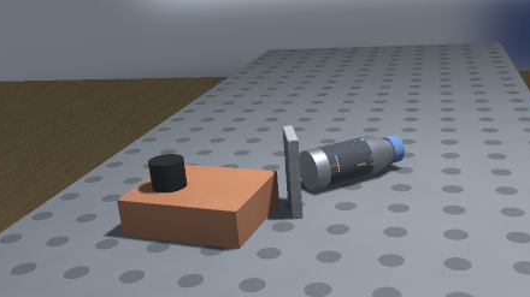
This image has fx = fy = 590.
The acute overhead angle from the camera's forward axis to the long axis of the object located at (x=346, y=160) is 65 degrees.
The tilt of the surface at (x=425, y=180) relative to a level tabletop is 0 degrees.
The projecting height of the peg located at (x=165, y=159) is 3 cm.
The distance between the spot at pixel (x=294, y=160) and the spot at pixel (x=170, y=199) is 12 cm.
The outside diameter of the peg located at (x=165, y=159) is 3 cm.
